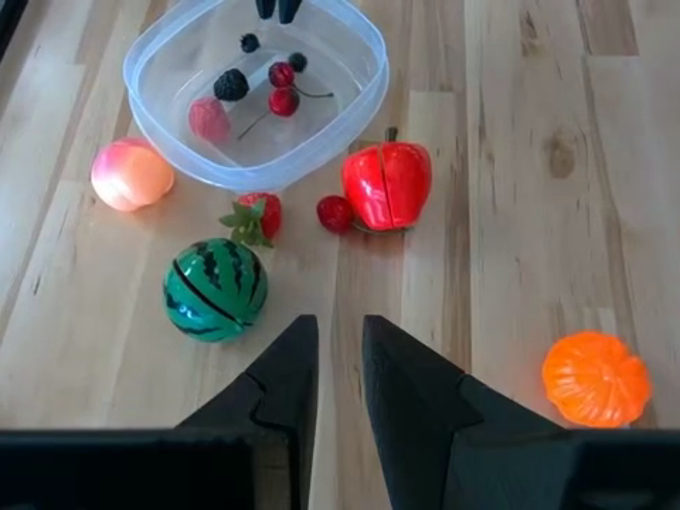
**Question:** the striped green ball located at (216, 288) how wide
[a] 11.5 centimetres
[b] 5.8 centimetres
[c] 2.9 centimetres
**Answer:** b

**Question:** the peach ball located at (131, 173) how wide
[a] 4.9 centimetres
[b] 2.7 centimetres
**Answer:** a

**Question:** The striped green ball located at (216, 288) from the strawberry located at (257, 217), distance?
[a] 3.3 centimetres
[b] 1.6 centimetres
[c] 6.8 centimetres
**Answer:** c

